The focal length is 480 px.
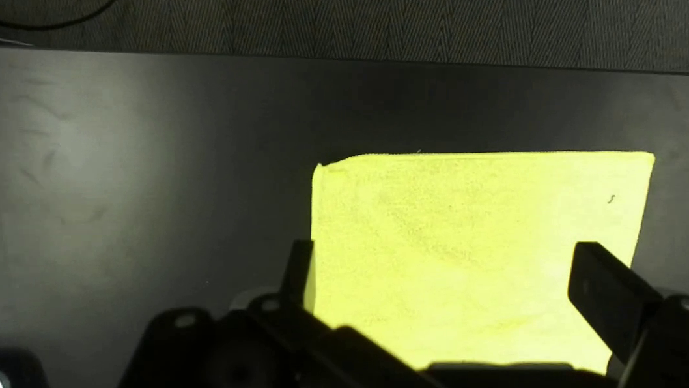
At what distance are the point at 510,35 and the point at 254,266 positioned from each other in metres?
0.869

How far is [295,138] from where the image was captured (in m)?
0.436

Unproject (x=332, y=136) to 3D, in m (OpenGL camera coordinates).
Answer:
(-0.011, 0.052, -0.435)

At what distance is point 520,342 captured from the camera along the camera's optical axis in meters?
0.492

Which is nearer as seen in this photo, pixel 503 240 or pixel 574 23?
pixel 503 240

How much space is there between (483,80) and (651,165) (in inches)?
6.92

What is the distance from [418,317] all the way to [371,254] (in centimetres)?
8.5

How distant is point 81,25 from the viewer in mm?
1108

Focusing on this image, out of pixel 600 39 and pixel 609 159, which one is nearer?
pixel 609 159

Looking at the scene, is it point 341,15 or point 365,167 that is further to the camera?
point 341,15

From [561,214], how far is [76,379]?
0.534 metres

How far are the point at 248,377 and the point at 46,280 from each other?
47.1 cm

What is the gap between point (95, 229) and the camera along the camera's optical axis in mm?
472

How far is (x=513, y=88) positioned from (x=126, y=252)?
0.399m

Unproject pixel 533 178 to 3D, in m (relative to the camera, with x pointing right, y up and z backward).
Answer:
(0.175, 0.015, -0.439)

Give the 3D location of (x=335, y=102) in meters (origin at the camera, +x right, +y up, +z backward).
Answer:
(-0.008, 0.081, -0.425)

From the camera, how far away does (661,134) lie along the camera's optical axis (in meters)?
0.422

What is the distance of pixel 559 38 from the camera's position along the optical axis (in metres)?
1.071

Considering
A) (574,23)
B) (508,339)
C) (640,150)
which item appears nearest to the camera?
(640,150)

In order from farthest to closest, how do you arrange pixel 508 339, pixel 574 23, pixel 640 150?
pixel 574 23 → pixel 508 339 → pixel 640 150

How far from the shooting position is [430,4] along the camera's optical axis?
3.478 feet

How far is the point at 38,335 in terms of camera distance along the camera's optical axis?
512 millimetres

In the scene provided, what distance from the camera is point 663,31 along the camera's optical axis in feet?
3.496
